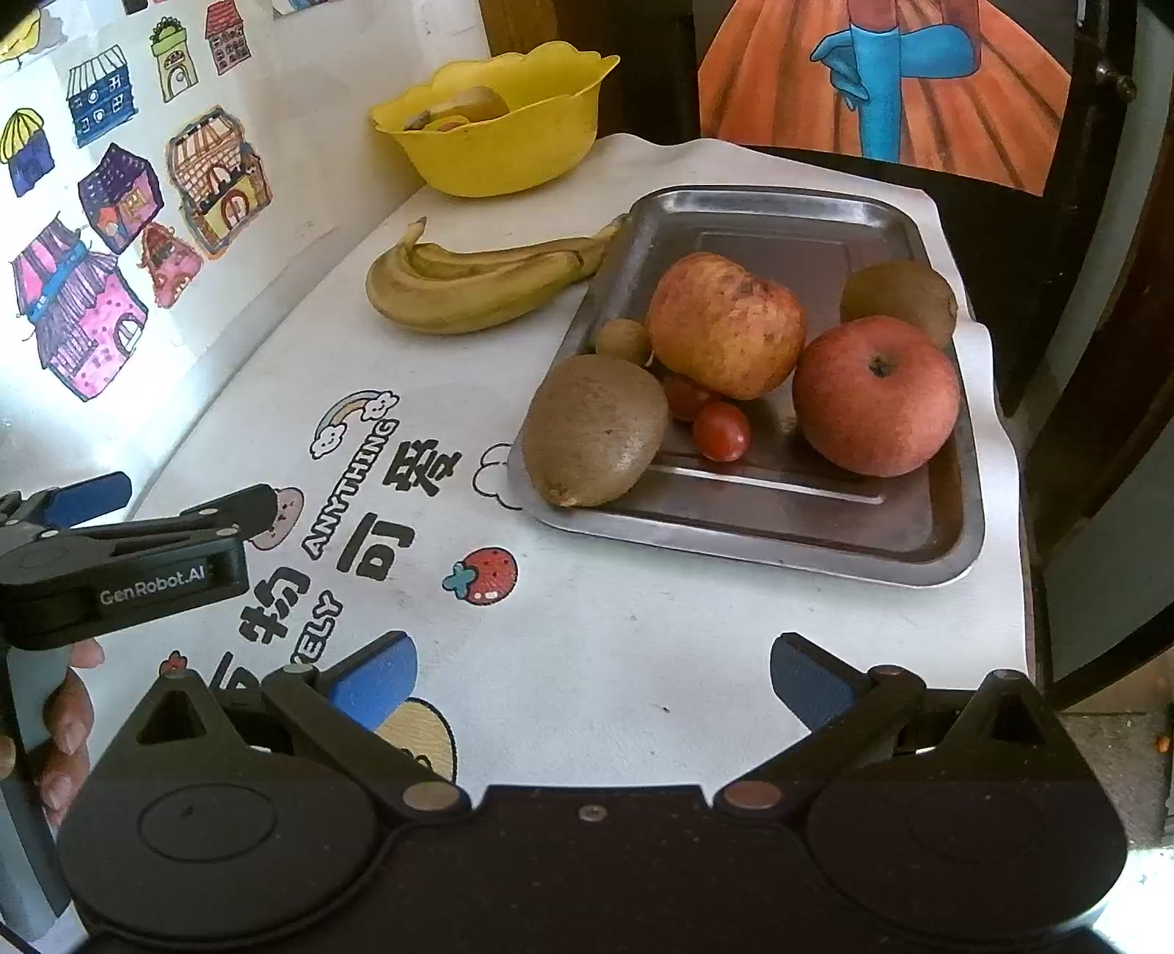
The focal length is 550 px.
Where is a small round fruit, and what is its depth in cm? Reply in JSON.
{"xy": [723, 435], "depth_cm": 22.5}
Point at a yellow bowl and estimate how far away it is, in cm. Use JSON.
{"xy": [548, 87], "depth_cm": 42.8}
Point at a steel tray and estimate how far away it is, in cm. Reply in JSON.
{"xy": [784, 508], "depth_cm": 21.8}
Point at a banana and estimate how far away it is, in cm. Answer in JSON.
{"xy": [434, 306], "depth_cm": 29.2}
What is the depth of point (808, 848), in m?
0.045
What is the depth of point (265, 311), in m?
0.356
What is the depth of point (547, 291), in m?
0.291
